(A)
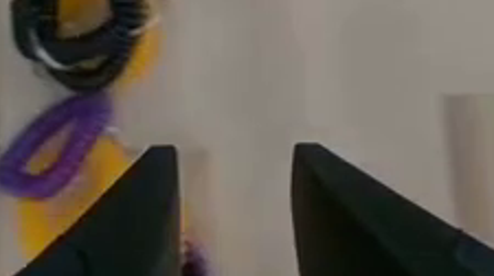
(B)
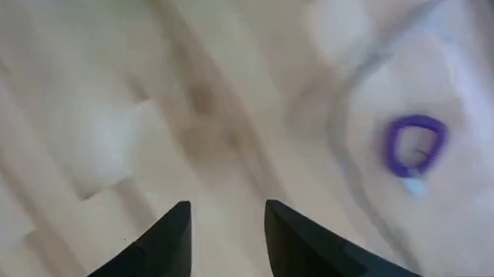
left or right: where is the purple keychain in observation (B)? right
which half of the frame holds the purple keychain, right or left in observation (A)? left
